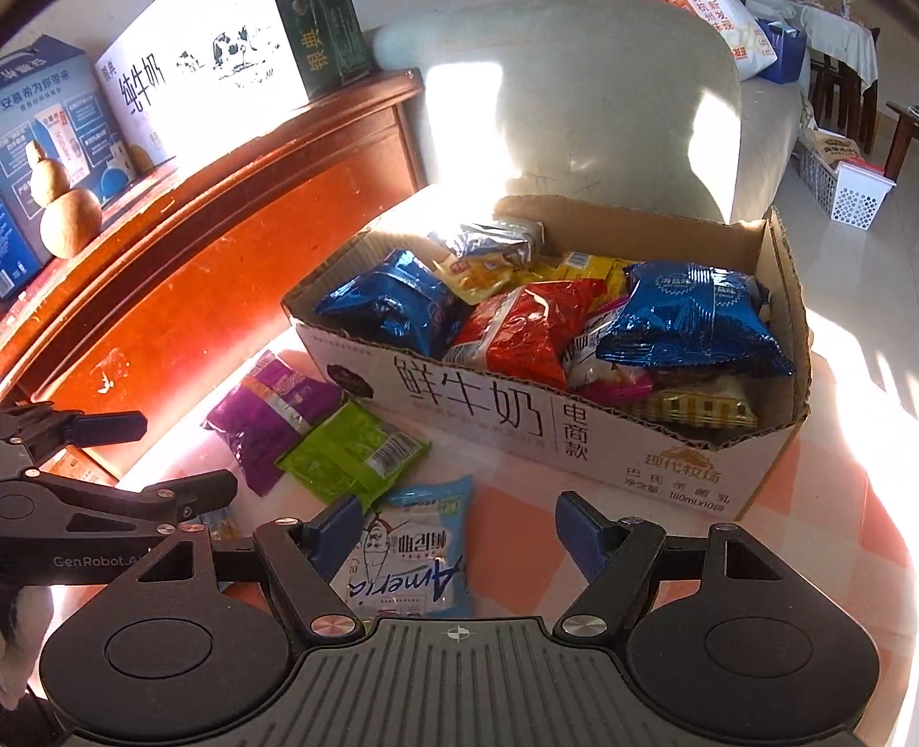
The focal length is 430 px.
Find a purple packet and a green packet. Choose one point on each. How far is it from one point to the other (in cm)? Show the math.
Purple packet: at (275, 405), depth ≈ 27.5 cm
Green packet: at (352, 455), depth ≈ 25.2 cm
Offset in the image plane ≈ 6.7 cm
Depth offset = 27.5 - 25.2 = 2.3 cm
Straight-line distance = sqrt(offset in the image plane^2 + depth offset^2) = sqrt(6.7^2 + 2.3^2) = 7.1 cm
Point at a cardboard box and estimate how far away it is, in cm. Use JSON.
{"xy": [550, 426], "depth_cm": 19.9}
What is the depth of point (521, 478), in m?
0.23
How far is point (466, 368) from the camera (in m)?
0.20
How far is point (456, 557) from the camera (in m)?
0.20
